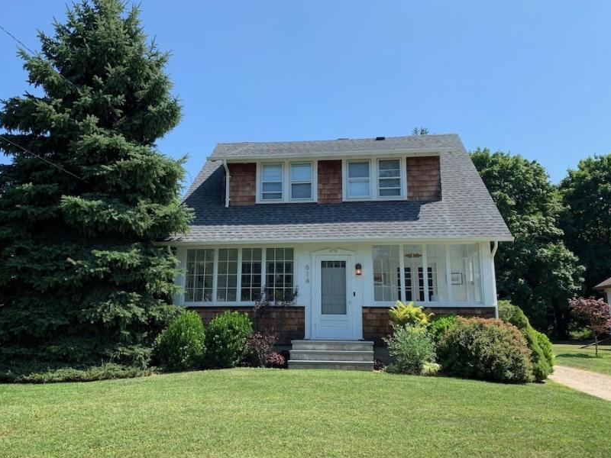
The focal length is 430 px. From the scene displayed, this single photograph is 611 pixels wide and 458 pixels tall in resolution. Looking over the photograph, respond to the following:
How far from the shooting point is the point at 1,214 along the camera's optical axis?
9.16 metres

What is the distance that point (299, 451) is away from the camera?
4.67 m

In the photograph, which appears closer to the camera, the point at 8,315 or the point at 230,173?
the point at 8,315

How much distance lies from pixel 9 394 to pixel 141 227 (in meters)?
4.12

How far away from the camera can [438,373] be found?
9.22 meters

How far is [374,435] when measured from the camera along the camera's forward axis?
5.14 m

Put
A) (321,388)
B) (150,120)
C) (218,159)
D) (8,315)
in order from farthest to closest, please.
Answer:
(218,159)
(150,120)
(8,315)
(321,388)

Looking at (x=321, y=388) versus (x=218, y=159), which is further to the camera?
(x=218, y=159)

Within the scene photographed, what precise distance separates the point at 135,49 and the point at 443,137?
1101 cm

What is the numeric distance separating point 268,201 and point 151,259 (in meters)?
4.55

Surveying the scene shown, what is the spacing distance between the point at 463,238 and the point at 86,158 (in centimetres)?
931

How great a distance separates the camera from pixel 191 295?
1204 cm

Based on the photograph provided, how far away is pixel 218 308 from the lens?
463 inches

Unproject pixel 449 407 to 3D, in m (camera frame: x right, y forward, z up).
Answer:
(2.08, 6.30, -2.58)

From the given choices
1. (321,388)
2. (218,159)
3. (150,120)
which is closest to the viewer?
(321,388)

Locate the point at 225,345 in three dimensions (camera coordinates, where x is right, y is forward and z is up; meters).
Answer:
(-1.81, 9.75, -2.64)

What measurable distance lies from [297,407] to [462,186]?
388 inches

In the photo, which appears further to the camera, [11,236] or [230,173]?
[230,173]

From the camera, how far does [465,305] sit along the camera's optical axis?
11.1 m

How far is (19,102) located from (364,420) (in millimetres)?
9992

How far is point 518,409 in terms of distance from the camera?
6.33 meters

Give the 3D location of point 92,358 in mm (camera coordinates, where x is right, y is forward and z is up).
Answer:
(-4490, 8945, -2722)

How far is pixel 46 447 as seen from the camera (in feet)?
15.4
